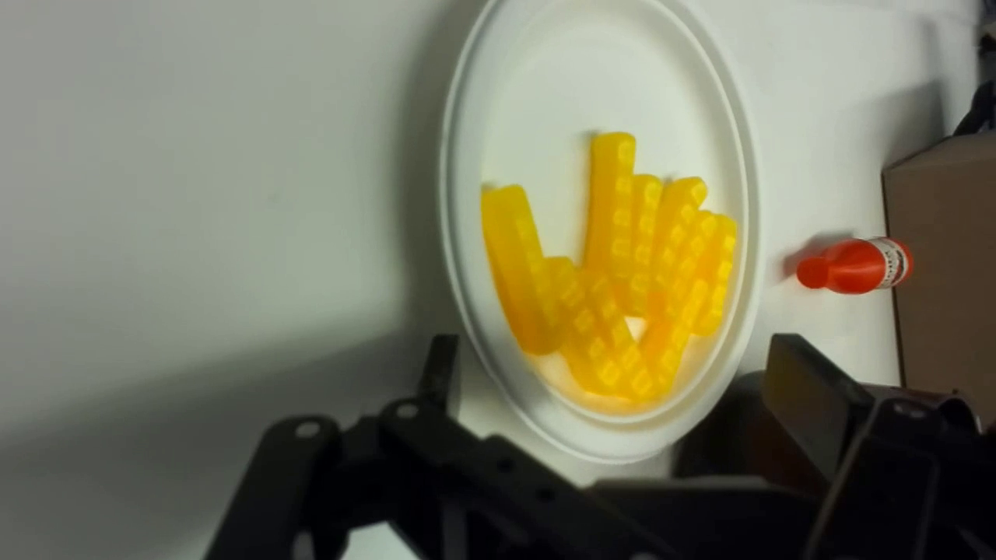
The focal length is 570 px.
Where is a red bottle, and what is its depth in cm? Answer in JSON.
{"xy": [859, 267], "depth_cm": 32.1}
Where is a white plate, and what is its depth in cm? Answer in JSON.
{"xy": [579, 67], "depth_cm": 20.1}
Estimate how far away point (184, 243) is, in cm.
12.3
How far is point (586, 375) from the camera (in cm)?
19.3
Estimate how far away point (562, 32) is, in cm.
19.5
